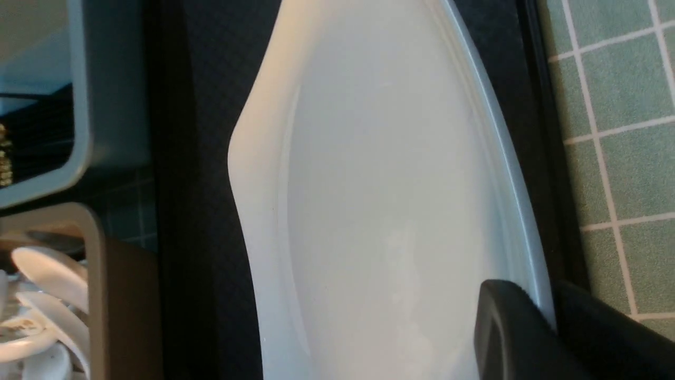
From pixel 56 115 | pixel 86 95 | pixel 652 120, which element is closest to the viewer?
pixel 652 120

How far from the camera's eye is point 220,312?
1.210ft

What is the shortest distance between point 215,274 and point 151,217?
0.090 meters

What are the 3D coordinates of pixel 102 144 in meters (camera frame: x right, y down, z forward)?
(-0.169, -0.037, 0.343)

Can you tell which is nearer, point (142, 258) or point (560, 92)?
point (560, 92)

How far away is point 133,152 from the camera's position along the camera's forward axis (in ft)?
1.264

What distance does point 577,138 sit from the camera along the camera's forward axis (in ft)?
0.869

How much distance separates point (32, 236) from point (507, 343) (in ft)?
1.207

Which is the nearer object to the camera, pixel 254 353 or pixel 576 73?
pixel 576 73

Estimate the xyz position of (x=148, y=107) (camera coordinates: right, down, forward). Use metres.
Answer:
(-0.162, -0.075, 0.409)

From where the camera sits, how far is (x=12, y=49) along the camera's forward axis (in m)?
0.522

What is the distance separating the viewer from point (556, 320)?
0.321 ft

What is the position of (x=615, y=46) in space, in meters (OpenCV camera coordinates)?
(0.150, -0.081, 0.259)

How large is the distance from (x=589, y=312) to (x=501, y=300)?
17 mm

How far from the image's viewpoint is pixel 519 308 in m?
0.098

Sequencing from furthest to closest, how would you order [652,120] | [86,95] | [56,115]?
[56,115], [86,95], [652,120]

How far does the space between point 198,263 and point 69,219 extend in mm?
98

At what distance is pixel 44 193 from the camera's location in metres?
0.343

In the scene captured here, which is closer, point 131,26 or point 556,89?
point 556,89

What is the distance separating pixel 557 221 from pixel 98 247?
284mm

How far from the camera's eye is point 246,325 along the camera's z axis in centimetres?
35.7

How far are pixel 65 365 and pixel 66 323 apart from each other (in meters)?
0.035

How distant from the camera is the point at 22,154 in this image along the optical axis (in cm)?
49.7
